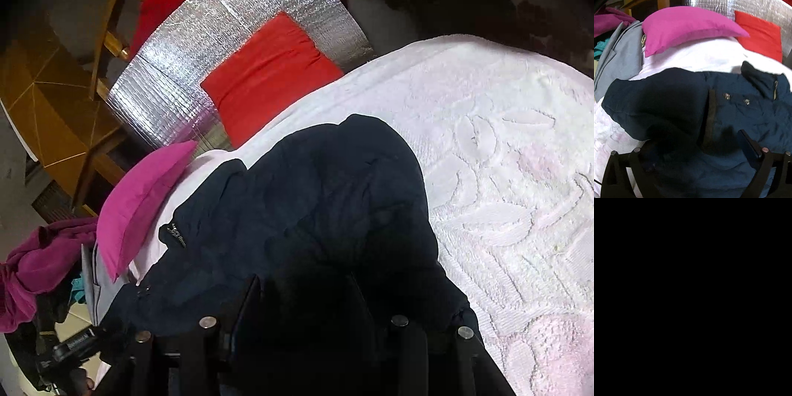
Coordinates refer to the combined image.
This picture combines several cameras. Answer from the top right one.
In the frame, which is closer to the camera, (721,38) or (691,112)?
(691,112)

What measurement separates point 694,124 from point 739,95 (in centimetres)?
11.3

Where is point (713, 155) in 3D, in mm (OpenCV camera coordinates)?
(29, 82, 115)

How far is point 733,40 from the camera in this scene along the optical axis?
1.203ft

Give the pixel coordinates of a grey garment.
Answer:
(619, 60)

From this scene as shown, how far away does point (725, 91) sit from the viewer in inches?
7.43

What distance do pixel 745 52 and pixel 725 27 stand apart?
20.1cm

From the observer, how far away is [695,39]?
0.30 meters

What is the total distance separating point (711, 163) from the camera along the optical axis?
0.372 ft

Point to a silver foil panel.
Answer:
(753, 9)

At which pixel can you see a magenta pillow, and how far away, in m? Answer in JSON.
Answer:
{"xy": [685, 29], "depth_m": 0.233}

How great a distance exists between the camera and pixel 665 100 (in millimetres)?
130

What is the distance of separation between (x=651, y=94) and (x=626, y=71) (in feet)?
0.95

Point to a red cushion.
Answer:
(761, 33)

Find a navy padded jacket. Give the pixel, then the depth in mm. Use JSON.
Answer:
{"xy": [761, 119], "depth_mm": 149}

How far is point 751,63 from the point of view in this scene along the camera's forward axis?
33.0 centimetres

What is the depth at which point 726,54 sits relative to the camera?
1.098ft

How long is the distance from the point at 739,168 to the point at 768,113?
0.13 metres

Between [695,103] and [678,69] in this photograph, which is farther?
[678,69]

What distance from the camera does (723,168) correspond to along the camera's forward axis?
0.371ft

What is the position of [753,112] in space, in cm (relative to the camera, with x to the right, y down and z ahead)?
(11.8, 2.6, 15.2)

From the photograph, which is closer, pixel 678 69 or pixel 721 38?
pixel 678 69
